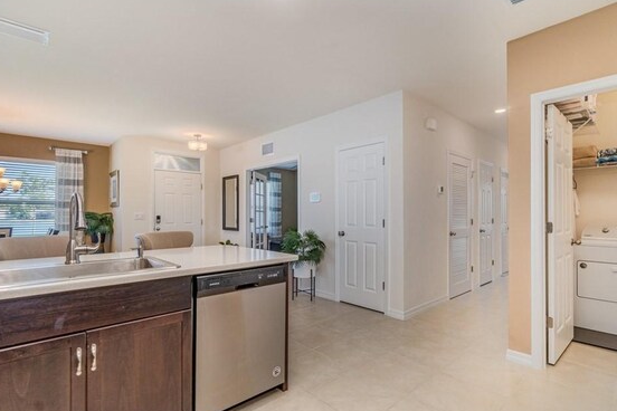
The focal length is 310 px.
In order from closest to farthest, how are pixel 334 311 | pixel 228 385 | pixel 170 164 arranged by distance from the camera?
pixel 228 385 < pixel 334 311 < pixel 170 164

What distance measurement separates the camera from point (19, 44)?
261cm

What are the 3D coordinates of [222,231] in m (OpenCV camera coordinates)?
(-1.82, 0.57, 6.68)

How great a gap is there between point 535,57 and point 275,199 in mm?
5420

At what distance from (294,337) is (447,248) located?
2.43 meters

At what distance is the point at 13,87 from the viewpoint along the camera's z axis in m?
3.49

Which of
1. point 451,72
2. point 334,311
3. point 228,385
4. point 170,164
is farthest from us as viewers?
point 170,164

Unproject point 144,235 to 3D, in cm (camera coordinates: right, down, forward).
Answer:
(-144, 26, 276)

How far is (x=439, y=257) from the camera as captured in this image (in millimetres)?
4011

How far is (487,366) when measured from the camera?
7.72 ft

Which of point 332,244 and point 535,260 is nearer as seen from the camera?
point 535,260

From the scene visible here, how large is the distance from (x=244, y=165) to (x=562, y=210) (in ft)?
16.1

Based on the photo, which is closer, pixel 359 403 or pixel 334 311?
pixel 359 403

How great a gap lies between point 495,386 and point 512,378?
0.69 feet

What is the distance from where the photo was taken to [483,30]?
2361mm

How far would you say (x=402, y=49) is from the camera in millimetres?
2636

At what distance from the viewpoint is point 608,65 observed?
2.07 metres

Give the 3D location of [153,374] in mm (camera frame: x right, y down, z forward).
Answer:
(-784, 859, 1577)

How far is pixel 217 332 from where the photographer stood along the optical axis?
1764 mm

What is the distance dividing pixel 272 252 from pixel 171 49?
1943mm

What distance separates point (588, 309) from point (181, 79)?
15.2 feet

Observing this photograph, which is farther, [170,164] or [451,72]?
[170,164]

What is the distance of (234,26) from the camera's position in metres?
2.35
